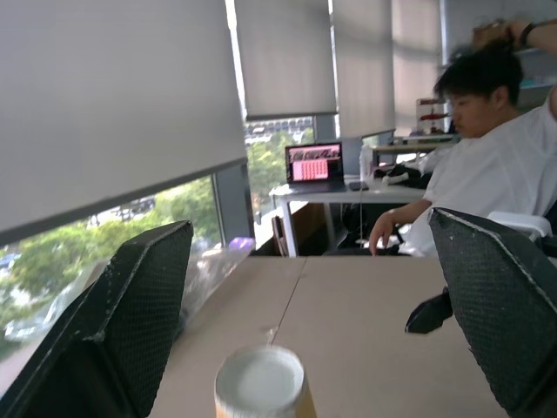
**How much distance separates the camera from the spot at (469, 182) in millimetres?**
1019 mm

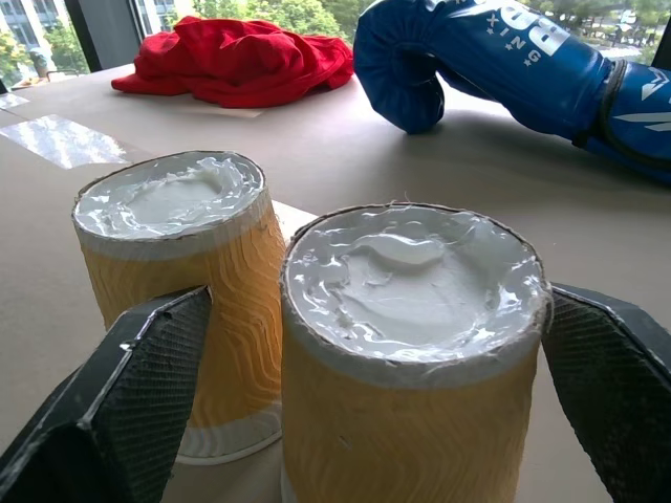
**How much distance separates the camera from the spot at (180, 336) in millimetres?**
83 mm

